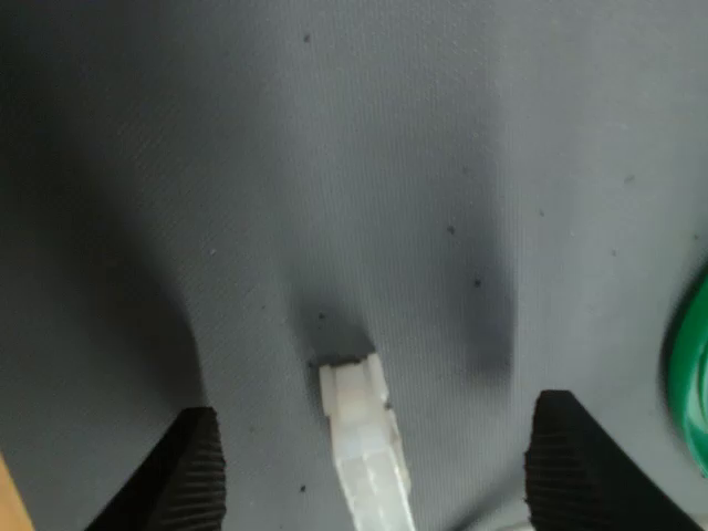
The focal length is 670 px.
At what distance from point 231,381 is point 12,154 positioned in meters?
0.055

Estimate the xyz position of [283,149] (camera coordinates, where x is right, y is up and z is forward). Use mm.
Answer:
(-12, 19, 111)

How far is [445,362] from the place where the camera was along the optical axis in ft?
0.434

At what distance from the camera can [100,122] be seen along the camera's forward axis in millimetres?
106

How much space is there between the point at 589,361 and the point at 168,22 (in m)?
0.099

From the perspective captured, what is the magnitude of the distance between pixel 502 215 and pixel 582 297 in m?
0.024

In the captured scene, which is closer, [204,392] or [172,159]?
[172,159]

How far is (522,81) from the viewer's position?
0.109m

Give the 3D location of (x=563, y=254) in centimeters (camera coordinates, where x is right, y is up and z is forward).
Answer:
(3.8, 0.2, 12.4)

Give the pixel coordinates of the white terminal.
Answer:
[363, 438]

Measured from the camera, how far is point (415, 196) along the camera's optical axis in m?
0.116

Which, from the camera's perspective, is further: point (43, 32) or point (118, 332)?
point (118, 332)

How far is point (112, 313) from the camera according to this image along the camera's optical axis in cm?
12.1

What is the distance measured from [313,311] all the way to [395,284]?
1.6 cm

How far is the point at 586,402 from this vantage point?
0.140 meters

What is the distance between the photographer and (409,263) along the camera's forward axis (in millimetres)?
122

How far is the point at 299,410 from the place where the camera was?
0.441 feet
